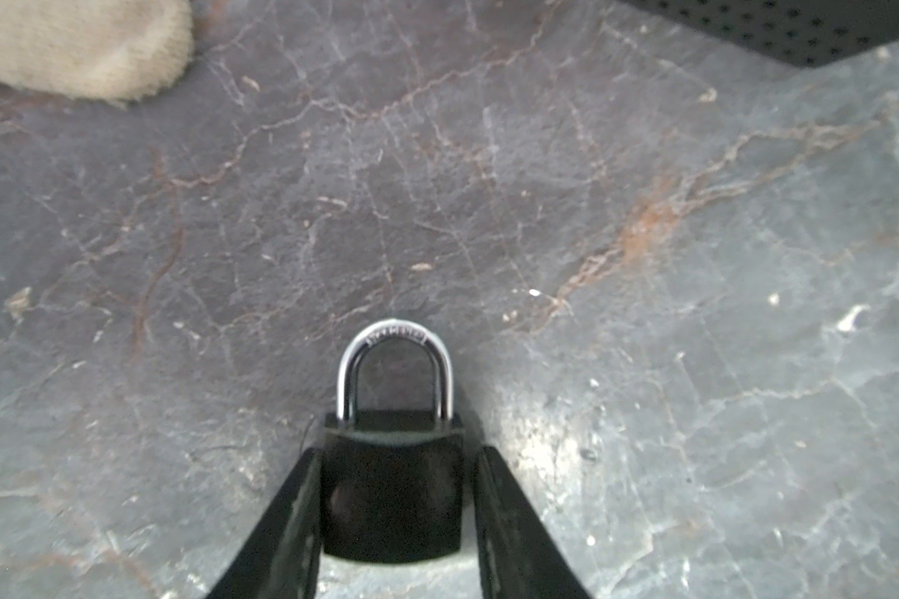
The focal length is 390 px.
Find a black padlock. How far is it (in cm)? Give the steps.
Pixel: (392, 471)
Endpoints: (325, 439), (463, 443)
Span in pixels = √((463 − 325)² + (443 − 439)²) = 138 px
Actual span ≈ 3.0 cm
Distance from the camera = focal length × actual span / span in pixels = 390 × 3.0 / 138 = 8.5 cm
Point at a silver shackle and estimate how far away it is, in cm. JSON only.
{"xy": [384, 330], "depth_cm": 9.5}
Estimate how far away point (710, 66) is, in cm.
9.1
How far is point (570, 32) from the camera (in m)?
0.090
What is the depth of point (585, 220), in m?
0.094
